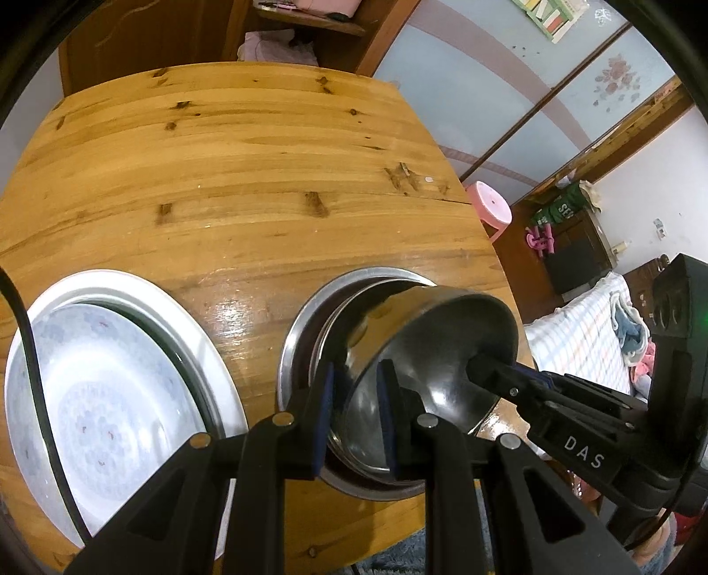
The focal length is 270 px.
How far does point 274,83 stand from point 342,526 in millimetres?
516

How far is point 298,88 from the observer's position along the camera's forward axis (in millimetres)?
304

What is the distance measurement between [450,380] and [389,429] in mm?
89

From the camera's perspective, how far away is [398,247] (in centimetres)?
26.0

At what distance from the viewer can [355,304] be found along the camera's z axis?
14.1 centimetres

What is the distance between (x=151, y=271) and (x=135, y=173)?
11.6cm

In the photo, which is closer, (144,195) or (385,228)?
(144,195)

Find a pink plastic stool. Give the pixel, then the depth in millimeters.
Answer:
(491, 208), 1073 millimeters

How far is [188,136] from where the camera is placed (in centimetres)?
21.2

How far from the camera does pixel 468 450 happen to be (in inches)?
2.54

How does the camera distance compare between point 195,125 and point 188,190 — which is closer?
point 188,190

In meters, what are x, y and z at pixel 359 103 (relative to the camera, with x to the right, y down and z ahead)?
(0.011, -0.303, 0.340)

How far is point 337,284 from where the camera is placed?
0.158m

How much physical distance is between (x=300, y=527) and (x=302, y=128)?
0.391 meters

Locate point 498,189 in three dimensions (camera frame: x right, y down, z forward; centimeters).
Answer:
(92.1, -69.9, 143.3)

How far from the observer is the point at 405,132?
0.352 meters

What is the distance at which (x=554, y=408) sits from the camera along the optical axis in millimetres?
81

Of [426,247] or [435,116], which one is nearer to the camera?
[426,247]
